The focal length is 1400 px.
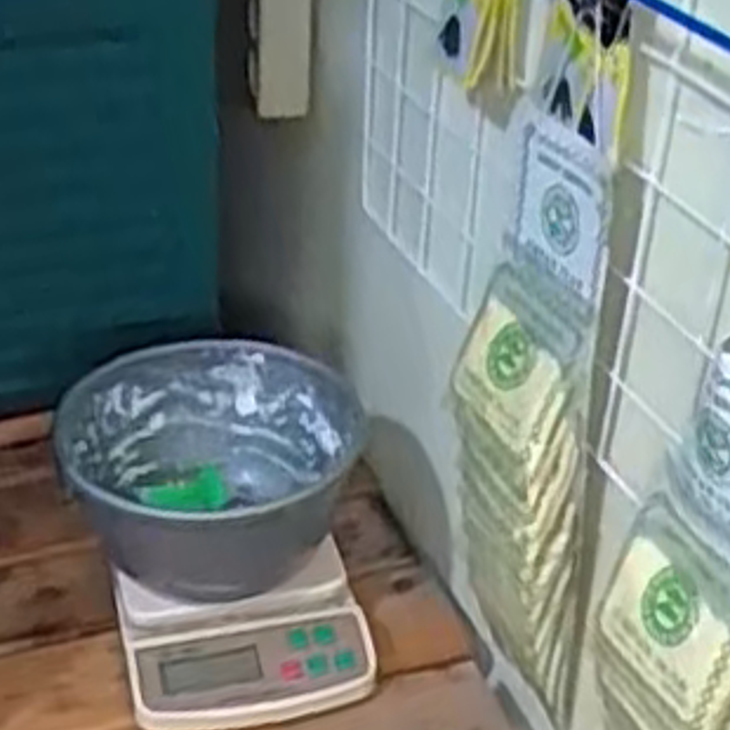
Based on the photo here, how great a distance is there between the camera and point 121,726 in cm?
86.6

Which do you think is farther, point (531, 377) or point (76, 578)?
point (76, 578)

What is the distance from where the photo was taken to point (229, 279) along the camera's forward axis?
3.752 ft

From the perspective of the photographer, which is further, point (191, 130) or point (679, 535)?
point (191, 130)

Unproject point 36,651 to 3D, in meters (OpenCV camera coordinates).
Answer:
(-0.218, 0.190, 0.918)

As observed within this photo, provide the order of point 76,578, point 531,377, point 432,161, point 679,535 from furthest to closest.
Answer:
point 76,578, point 432,161, point 531,377, point 679,535

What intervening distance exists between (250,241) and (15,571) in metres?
0.318

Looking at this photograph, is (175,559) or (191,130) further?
(191,130)

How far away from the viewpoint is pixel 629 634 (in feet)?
2.223

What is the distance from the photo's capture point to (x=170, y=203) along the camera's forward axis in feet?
3.496

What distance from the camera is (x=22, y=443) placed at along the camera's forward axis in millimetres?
1074

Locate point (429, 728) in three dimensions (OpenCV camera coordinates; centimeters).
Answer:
(4.1, 22.9, 87.0)

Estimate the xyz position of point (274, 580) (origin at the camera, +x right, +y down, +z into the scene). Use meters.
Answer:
(-0.058, 0.138, 0.886)

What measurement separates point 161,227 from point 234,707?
0.398m

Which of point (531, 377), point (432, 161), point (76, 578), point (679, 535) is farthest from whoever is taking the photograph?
point (76, 578)

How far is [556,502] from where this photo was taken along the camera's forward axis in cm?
77.1

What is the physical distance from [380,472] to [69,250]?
0.282 m

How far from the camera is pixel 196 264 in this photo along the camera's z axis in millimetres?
1116

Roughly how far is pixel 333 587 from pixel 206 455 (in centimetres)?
14.1

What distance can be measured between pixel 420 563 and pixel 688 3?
0.503 m

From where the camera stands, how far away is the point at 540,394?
0.744 metres

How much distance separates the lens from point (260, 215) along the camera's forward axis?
108.4 cm

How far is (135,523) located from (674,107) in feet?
1.335
